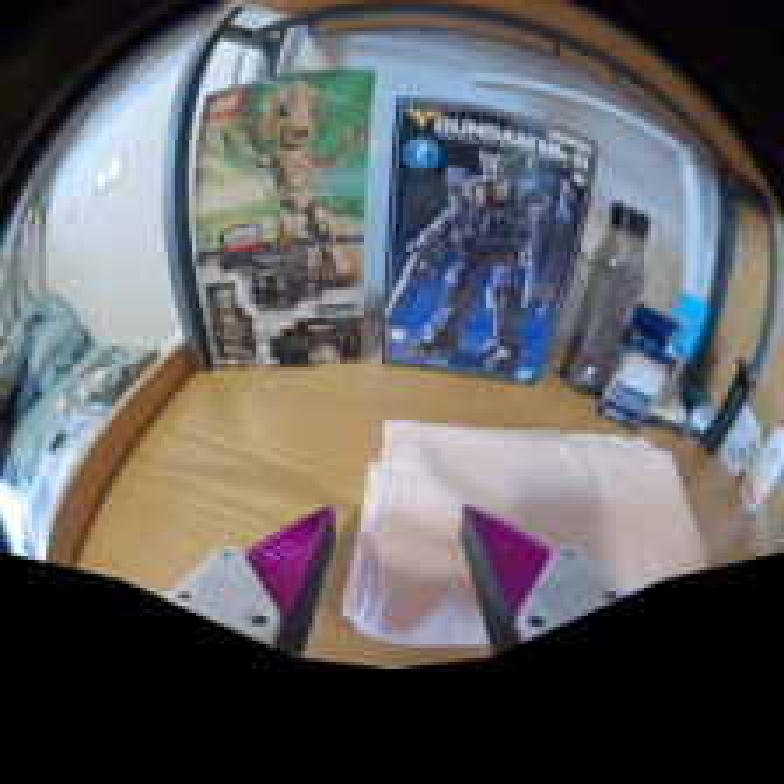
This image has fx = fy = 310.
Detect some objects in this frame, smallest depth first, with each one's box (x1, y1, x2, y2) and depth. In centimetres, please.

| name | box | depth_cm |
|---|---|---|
| pink folded towel | [343, 420, 707, 648] | 21.0 |
| Gundam model kit box | [192, 70, 374, 368] | 23.0 |
| Gundam model kit box | [382, 98, 598, 382] | 24.2 |
| small blue box | [595, 304, 676, 430] | 25.6 |
| gray water bottle | [560, 203, 651, 396] | 27.2 |

